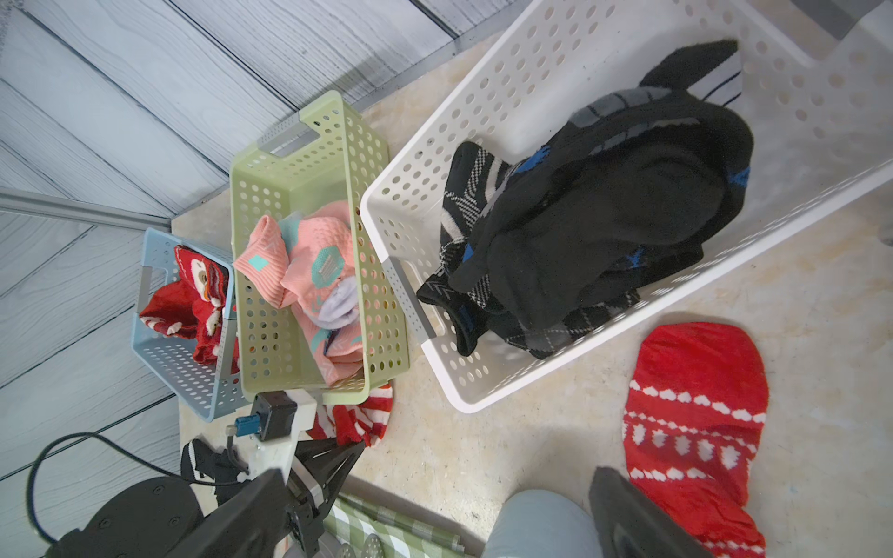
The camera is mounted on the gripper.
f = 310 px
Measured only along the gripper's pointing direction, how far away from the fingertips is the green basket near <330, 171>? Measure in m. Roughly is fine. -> 0.39 m more.
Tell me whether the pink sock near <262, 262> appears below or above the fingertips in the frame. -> The pink sock near <262, 262> appears above the fingertips in the frame.
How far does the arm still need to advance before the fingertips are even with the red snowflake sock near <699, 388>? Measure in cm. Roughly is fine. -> About 12 cm.
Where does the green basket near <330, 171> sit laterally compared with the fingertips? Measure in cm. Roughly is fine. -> It's 16 cm left.
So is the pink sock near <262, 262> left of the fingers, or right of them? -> From what I can see, left.
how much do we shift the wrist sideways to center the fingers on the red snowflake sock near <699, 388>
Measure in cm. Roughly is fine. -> That's 19 cm right.
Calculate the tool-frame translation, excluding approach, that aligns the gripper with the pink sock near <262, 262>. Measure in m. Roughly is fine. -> Move 0.20 m left and 0.03 m down.
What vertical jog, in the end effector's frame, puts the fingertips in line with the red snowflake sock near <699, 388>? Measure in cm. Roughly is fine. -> You'd move 7 cm down.
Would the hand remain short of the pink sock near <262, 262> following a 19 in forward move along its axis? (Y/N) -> N
